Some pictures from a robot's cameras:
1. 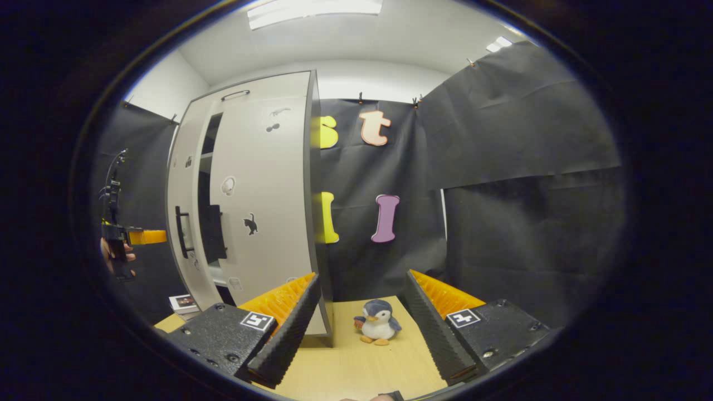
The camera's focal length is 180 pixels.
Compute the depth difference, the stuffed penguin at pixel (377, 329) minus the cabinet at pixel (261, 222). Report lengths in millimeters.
~71 mm
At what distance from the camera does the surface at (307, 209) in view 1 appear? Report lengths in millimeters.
~416 mm
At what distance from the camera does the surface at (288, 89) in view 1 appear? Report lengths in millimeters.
~409 mm
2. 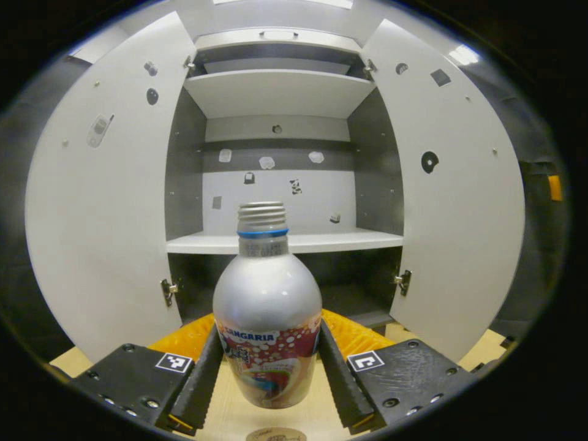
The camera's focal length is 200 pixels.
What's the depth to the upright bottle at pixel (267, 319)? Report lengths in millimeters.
~78 mm
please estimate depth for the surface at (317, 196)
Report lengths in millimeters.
~587 mm
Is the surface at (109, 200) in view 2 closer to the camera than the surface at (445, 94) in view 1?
yes
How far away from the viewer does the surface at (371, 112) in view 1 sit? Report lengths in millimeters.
~1023 mm
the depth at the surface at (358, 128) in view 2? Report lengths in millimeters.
~520 mm
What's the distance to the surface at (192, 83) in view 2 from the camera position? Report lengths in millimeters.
~311 mm
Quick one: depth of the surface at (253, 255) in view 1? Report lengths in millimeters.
~402 mm
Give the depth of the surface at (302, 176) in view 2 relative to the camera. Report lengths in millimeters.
~575 mm
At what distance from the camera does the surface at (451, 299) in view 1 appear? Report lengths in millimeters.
~90 mm
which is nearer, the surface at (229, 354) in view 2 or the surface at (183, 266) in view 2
the surface at (229, 354) in view 2
